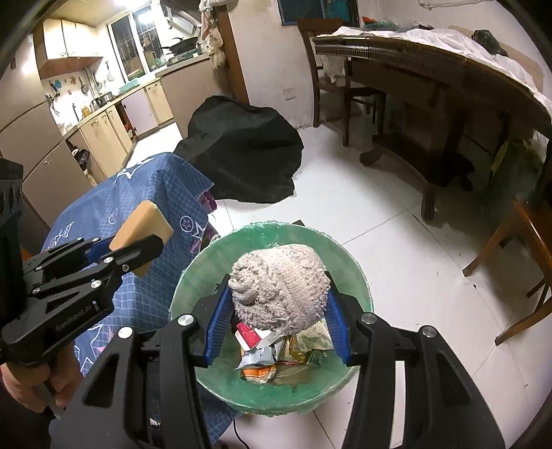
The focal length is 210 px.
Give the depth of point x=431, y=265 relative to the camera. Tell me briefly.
About 67.2 centimetres.
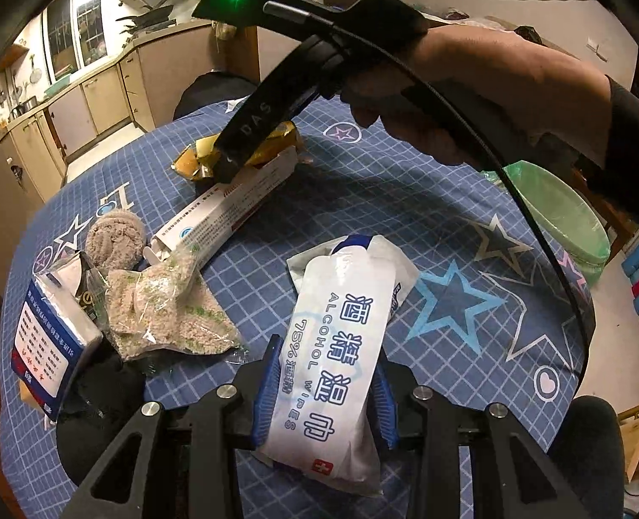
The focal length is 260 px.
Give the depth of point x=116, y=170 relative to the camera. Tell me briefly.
About 26.4 centimetres.
